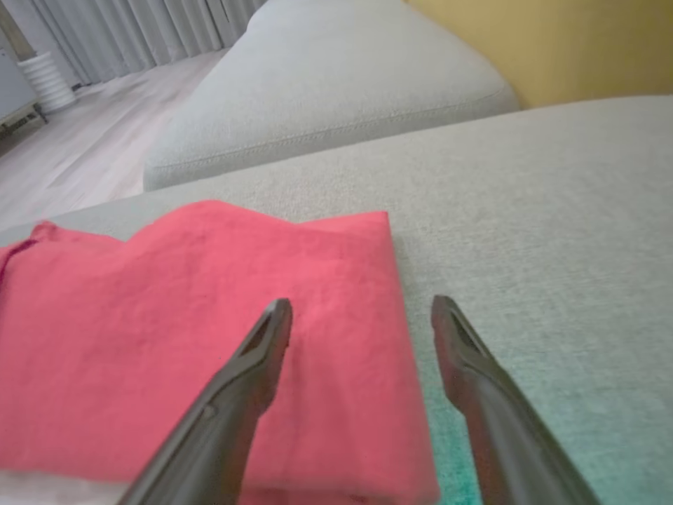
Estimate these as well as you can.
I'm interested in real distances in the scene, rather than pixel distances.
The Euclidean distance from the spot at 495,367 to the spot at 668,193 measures 18.6 cm.
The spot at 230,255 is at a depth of 13.3 cm.
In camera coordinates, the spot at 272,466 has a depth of 8.9 cm.
